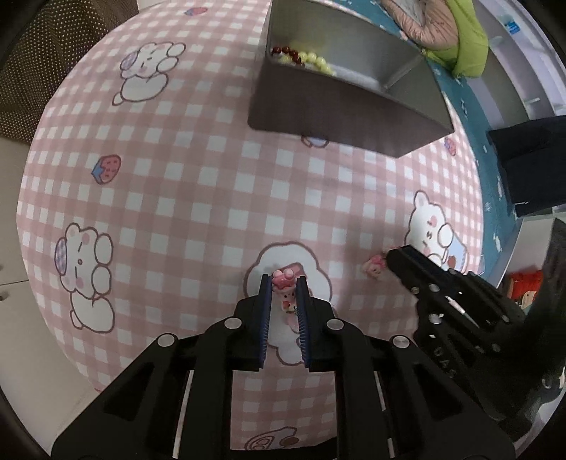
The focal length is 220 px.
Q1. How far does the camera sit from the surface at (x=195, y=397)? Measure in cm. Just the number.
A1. 4.0

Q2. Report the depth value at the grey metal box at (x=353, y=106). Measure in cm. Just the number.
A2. 10.9

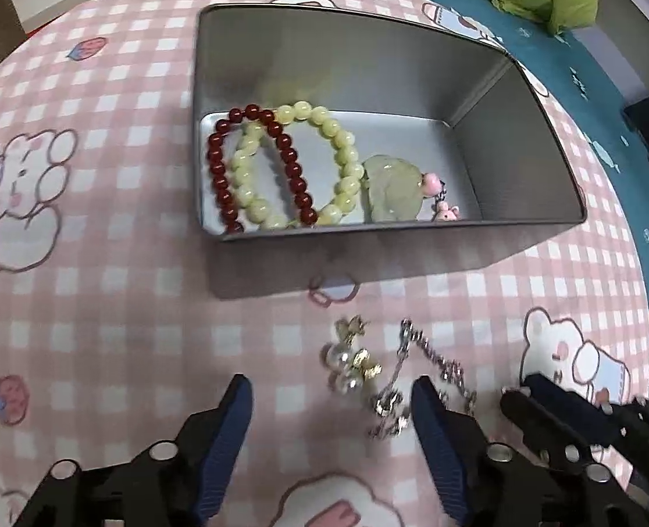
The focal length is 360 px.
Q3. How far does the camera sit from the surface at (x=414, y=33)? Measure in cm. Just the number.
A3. 12.8

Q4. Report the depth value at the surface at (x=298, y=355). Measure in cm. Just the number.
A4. 14.1

